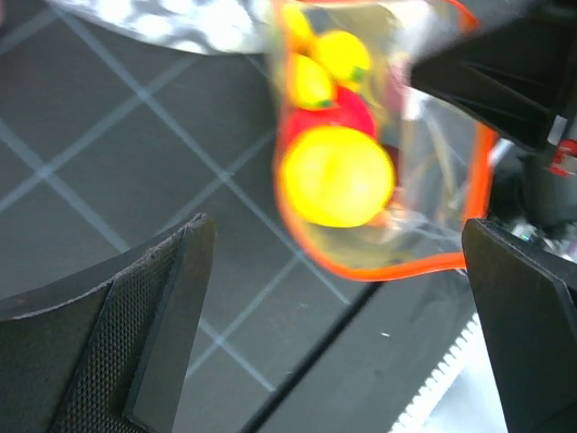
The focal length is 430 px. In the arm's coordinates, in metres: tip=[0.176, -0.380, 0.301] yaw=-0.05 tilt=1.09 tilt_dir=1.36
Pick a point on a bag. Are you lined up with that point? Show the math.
Bag: pixel (383, 174)
Going straight down, the gripper lands at: (257, 249)
Offset right in the picture: about 0.065 m
Offset up in the picture: about 0.045 m
Picture right, in the arm's axes = (cos(yaw), sin(yaw)) = (cos(-0.05), sin(-0.05)) = (0.999, -0.050)
Picture up, in the arm's axes = (-sin(yaw), cos(yaw)) = (0.050, 0.999)
Move = offset right * picture right + offset up * picture up = 0.065 * (0.999, -0.050) + 0.045 * (0.050, 0.999) = (0.067, 0.042) m
New position = tip + move = (0.176, -0.380) + (0.067, 0.042) = (0.243, -0.338) m
Length of the move = sqrt(0.067^2 + 0.042^2) = 0.079 m
Lined up (within 0.02 m)? 0.079 >= 0.02, so no
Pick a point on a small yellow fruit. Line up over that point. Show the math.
Small yellow fruit: pixel (312, 89)
Going straight down, the gripper lands at: (257, 249)
Offset right in the picture: about 0.016 m
Offset up in the picture: about 0.100 m
Picture right, in the arm's axes = (cos(yaw), sin(yaw)) = (cos(-0.05), sin(-0.05)) = (0.999, -0.050)
Picture up, in the arm's axes = (-sin(yaw), cos(yaw)) = (0.050, 0.999)
Move = offset right * picture right + offset up * picture up = 0.016 * (0.999, -0.050) + 0.100 * (0.050, 0.999) = (0.021, 0.099) m
New position = tip + move = (0.176, -0.380) + (0.021, 0.099) = (0.197, -0.281) m
Length of the move = sqrt(0.021^2 + 0.099^2) = 0.101 m
Lined up before the move (within 0.02 m)? 0.101 >= 0.02, so no
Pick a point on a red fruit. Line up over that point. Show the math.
Red fruit: pixel (351, 113)
Going straight down, the gripper lands at: (257, 249)
Offset right in the picture: about 0.047 m
Offset up in the picture: about 0.090 m
Picture right, in the arm's axes = (cos(yaw), sin(yaw)) = (cos(-0.05), sin(-0.05)) = (0.999, -0.050)
Picture up, in the arm's axes = (-sin(yaw), cos(yaw)) = (0.050, 0.999)
Move = offset right * picture right + offset up * picture up = 0.047 * (0.999, -0.050) + 0.090 * (0.050, 0.999) = (0.051, 0.088) m
New position = tip + move = (0.176, -0.380) + (0.051, 0.088) = (0.227, -0.292) m
Length of the move = sqrt(0.051^2 + 0.088^2) = 0.102 m
Lined up before the move (within 0.02 m)? 0.102 >= 0.02, so no
